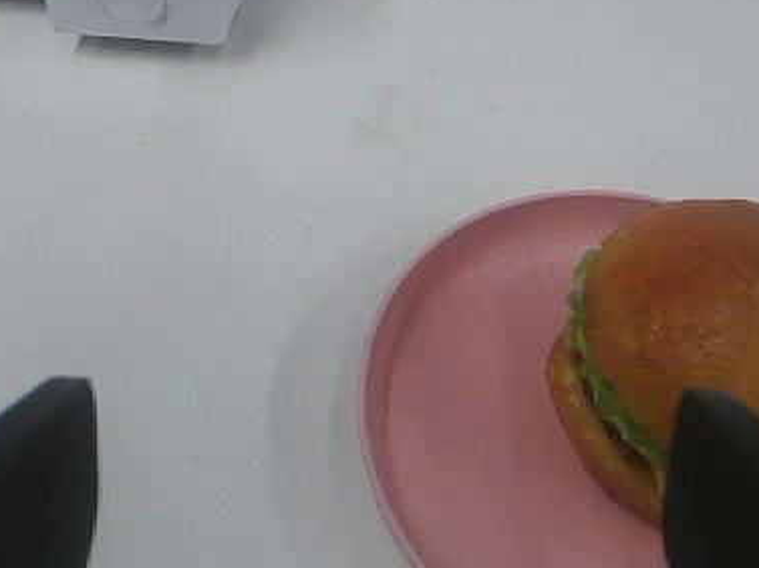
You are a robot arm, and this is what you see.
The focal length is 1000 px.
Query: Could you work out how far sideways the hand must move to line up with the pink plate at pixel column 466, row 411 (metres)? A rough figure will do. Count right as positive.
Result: 0.03
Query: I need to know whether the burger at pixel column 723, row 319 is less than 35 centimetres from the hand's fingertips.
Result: yes
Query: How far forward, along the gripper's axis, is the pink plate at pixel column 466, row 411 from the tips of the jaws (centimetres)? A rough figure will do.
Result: 23
